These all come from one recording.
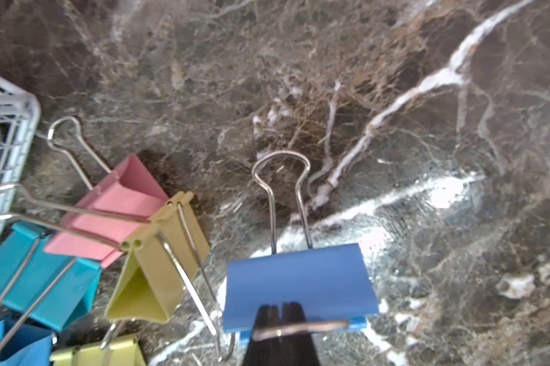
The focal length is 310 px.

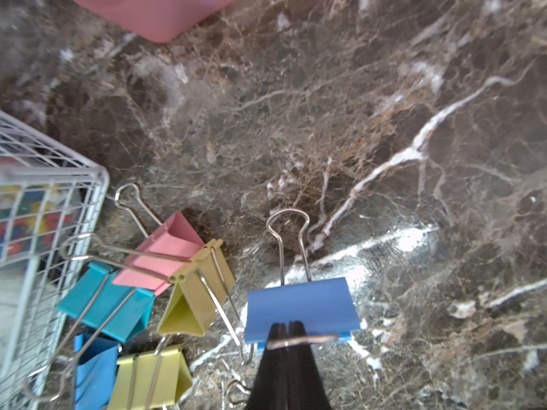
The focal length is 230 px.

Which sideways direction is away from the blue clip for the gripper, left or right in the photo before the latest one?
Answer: right
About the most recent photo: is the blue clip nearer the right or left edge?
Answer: left
